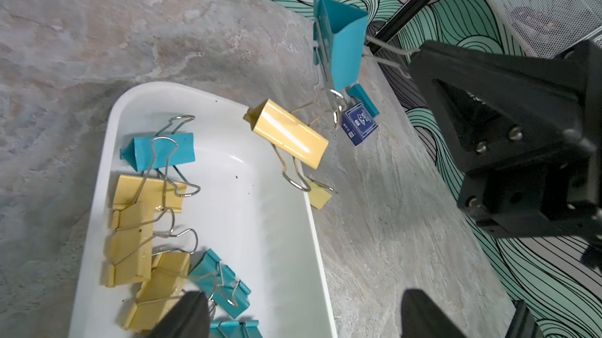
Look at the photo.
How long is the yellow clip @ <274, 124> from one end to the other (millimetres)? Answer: I'd guess 53 mm.
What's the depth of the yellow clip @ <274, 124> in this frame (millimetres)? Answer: Roughly 163 mm.
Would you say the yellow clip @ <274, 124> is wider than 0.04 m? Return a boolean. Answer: false
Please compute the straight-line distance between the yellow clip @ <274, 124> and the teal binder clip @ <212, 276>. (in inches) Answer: I get 5.3 in.
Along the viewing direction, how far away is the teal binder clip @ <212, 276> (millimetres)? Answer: Close to 222 mm.
